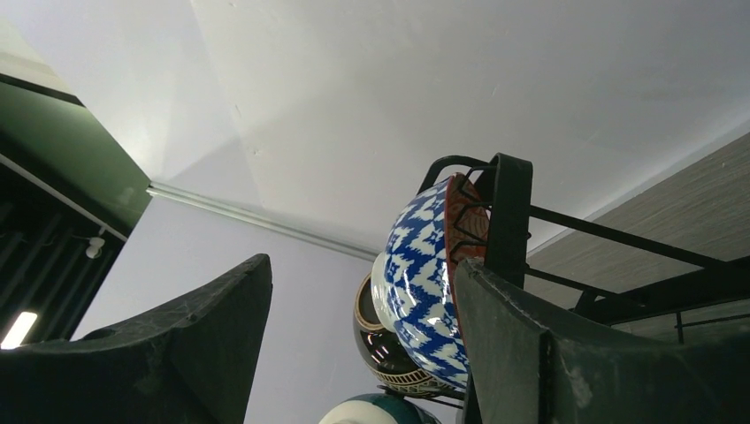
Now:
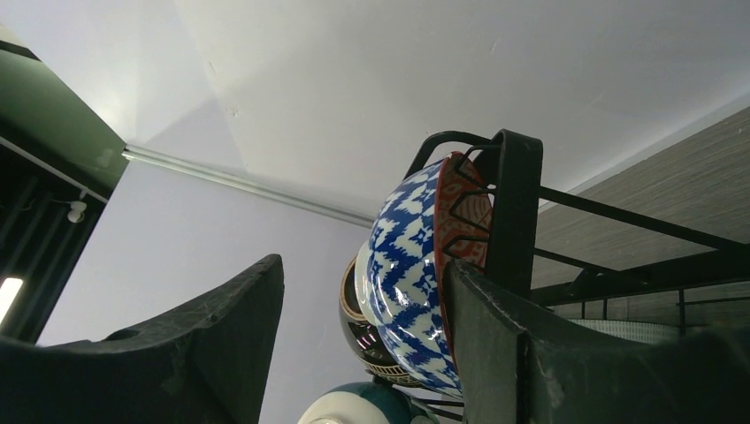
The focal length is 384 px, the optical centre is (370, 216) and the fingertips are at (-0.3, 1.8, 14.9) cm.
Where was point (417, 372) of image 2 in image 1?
[430, 361]
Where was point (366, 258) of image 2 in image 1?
[384, 263]
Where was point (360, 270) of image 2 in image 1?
[377, 278]
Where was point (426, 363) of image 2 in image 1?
[439, 350]
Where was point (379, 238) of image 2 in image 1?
[396, 242]
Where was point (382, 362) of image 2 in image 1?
[395, 372]
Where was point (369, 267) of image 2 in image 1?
[386, 269]
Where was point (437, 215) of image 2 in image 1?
[446, 220]
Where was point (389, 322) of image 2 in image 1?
[406, 315]
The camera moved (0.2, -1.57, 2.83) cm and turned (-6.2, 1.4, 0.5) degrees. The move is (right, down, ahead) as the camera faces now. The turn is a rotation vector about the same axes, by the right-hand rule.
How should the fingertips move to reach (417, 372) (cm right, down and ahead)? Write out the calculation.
Match in image 1: (430, 361)
Lens distortion: small
With the camera's turn undone = (430, 361) rotated by (6.2, -1.4, -0.5) degrees = (420, 314)
Shift in y = 314 - 372 = -58 px
Pixels from centre = 314 - 216 = 98 px
Depth = (focal length · move down - pixels from centre · move ahead) / shift = (384 · (-1.57) - 98 · 2.83) / (-58) = (-602.88 - 277.34) / (-58) = -880.22 / (-58) = 15.2 cm
Right of the camera = (x - centre x) · depth / focal length = (417 - 370) · 15.2 / 384 = 1.9 cm
Down from the camera = (y - centre y) · depth / focal length = (372 - 216) · 15.2 / 384 = 6.2 cm
Offset = (right, down, depth) - fingertips = (1.9, 6.2, 15.2) - (-0.3, 1.8, 14.9) = (2.2, 4.4, 0.3) cm
Between the fingers? no
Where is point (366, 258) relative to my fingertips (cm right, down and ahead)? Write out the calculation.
Match in image 1: (384, 263)
Lens distortion: small
With the camera's turn undone = (384, 263) rotated by (6.2, -1.4, -0.5) degrees = (375, 221)
Shift in y = 221 - 258 = -37 px
Pixels from centre = 221 - 216 = 5 px
Depth = (focal length · move down - pixels from centre · move ahead) / shift = (384 · (-1.57) - 5 · 2.83) / (-37) = (-602.88 - 14.15) / (-37) = -617.03 / (-37) = 16.7 cm
Right of the camera = (x - centre x) · depth / focal length = (366 - 370) · 16.7 / 384 = -0.2 cm
Down from the camera = (y - centre y) · depth / focal length = (258 - 216) · 16.7 / 384 = 1.8 cm
Offset = (right, down, depth) - fingertips = (-0.2, 1.8, 16.7) - (-0.3, 1.8, 14.9) = (0.1, 0.0, 1.8) cm
Between the fingers? maybe
